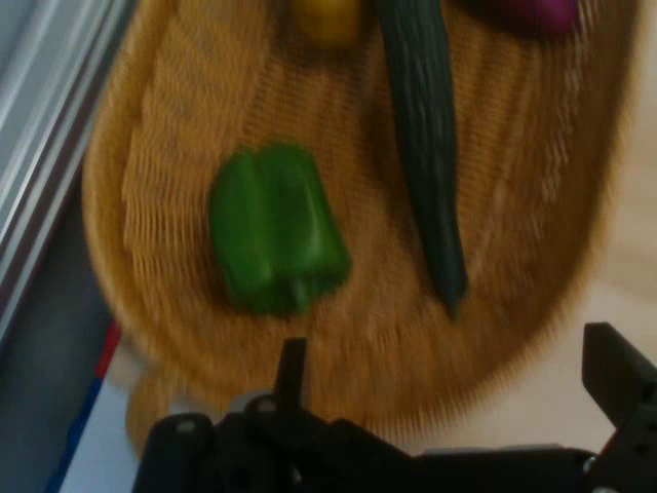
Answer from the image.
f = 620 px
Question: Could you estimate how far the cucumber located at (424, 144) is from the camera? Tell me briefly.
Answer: About 32.7 cm.

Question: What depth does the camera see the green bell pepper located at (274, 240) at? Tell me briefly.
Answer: About 31.8 cm.

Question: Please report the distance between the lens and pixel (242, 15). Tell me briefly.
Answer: That's 39.3 cm.

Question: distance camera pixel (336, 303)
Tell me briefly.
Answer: 35.3 cm or so.

